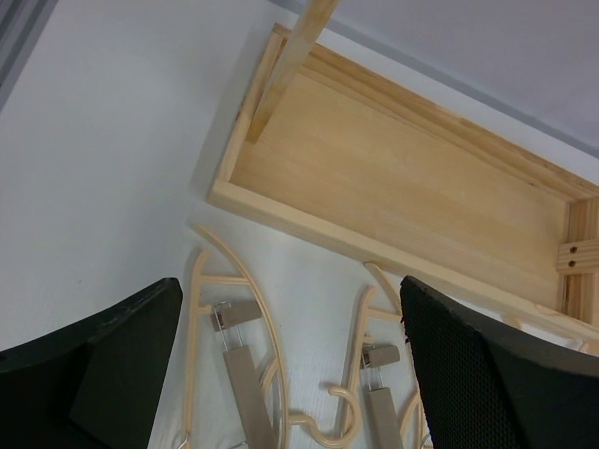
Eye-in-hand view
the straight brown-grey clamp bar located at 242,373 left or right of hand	Left
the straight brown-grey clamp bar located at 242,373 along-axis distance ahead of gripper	0.08m
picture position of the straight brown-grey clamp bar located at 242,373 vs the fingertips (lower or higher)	Lower
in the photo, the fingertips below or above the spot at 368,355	Above
